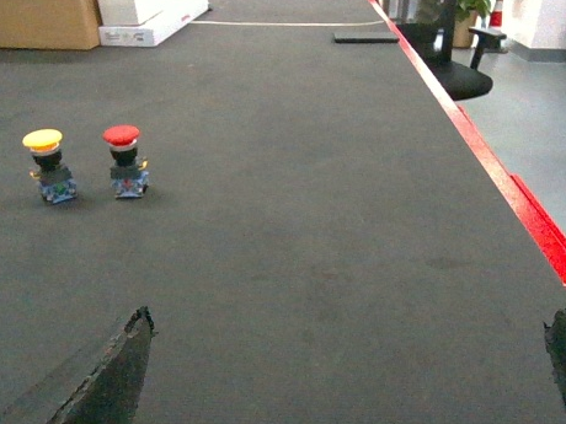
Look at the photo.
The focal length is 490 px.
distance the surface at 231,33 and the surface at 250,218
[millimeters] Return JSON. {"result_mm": 960}
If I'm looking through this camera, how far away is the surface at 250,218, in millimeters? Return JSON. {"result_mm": 542}
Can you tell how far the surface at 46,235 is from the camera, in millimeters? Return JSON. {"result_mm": 515}
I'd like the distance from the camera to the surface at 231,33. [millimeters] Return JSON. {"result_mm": 1358}
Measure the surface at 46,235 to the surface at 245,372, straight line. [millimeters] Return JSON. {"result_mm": 279}
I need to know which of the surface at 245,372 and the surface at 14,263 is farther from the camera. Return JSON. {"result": "surface at 14,263"}
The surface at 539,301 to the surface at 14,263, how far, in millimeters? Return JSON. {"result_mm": 481}
